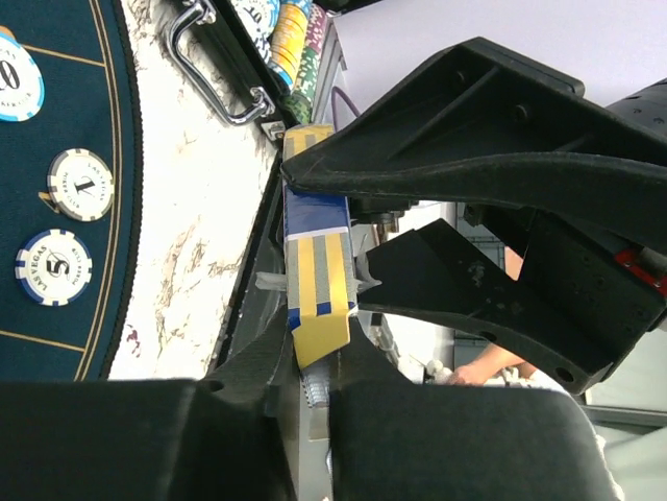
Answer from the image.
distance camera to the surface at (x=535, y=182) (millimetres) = 107
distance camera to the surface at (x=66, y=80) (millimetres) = 219
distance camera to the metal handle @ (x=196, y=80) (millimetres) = 324
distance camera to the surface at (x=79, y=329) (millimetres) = 227
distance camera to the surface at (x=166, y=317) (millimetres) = 302
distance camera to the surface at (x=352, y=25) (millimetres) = 647
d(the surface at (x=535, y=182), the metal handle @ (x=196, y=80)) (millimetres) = 298
